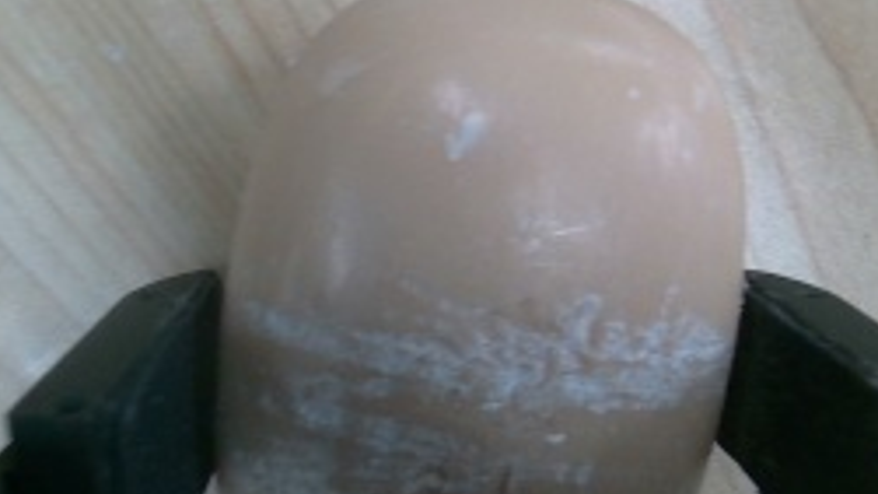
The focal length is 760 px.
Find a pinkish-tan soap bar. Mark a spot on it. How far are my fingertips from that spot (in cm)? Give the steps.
Where the fingertips would meet: at (489, 341), depth ≈ 11.2 cm
Pinkish-tan soap bar: at (484, 275), depth ≈ 6.8 cm
Forward = object depth - fingertip depth = 6.8 - 11.2 = -4.4 cm
Right of the fingertips ≈ -0.4 cm
Down from the fingertips ≈ -0.9 cm
Distance = sqrt(forward^2 + right^2 + down^2) = sqrt((-4.4)^2 + (-0.4)^2 + (-0.9)^2) = 4.5 cm
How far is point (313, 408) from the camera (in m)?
0.072
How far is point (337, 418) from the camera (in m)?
0.072
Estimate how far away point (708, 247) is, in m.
0.074
